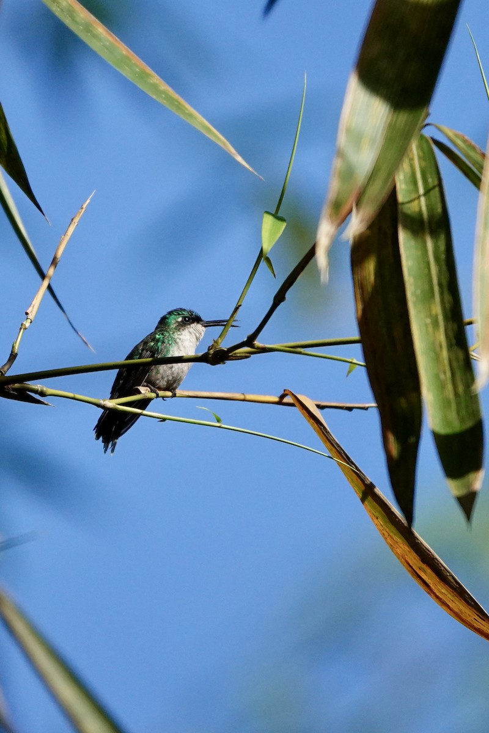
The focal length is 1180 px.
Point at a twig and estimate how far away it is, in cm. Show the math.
Location: (191, 395)
Endpoints: (12, 386), (373, 404)
Span in the image = sqrt((373 - 12)^2 + (404 - 386)^2) = 361 px
True span ≈ 17.4 cm
Distance from the camera = focal length * true span / span in the image = 1180 * 17.4 / 361 = 56.9 cm
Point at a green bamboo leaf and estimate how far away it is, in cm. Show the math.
Location: (440, 323)
Endpoints: (414, 144), (469, 517)
Span in the image = sqrt((469 - 414)^2 + (517 - 144)^2) = 377 px
True span ≈ 16.1 cm
Distance from the camera = focal length * true span / span in the image = 1180 * 16.1 / 377 = 50.4 cm
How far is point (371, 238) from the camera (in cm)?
51.9
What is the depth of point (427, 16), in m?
0.489
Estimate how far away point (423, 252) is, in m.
0.509
